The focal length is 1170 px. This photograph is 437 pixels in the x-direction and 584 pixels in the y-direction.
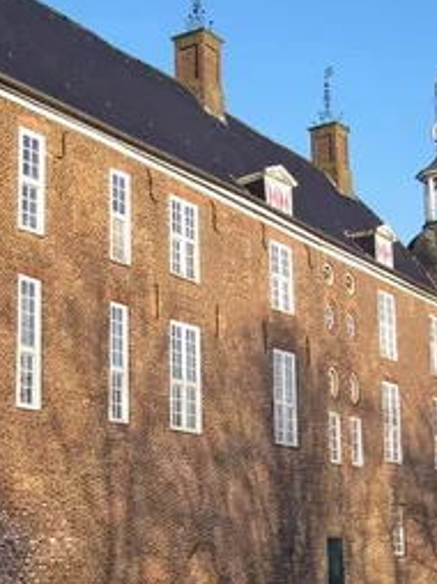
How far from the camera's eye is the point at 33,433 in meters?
18.3

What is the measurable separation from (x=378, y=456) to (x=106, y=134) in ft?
44.5

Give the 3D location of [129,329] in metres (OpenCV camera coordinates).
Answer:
(-1.61, 0.69, 21.26)

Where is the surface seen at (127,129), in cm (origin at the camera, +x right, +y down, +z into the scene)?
(-172, -305, 2241)

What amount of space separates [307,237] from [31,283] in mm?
10696

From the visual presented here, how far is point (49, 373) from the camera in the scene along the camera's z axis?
1894 cm

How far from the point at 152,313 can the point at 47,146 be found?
3.91 meters

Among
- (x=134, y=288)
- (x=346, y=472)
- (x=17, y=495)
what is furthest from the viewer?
(x=346, y=472)

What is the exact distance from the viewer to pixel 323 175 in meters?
36.5

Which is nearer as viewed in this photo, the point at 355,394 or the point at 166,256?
the point at 166,256

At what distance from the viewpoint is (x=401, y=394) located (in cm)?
3288

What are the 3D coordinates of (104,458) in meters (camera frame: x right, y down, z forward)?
(-1.95, 2.85, 19.86)

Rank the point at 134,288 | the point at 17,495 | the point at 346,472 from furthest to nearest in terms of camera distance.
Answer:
the point at 346,472 → the point at 134,288 → the point at 17,495

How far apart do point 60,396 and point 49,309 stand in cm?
145

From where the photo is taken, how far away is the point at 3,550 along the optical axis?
56.3 feet

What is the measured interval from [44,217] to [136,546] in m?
5.93

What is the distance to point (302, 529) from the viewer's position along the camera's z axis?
26.4 metres

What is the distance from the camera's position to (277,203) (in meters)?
27.4

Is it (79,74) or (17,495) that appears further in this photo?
(79,74)

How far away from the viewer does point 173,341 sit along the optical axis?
22649mm

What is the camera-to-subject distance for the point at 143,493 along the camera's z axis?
20.8 m

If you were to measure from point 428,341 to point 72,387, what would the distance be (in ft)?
60.6

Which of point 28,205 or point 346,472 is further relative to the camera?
point 346,472
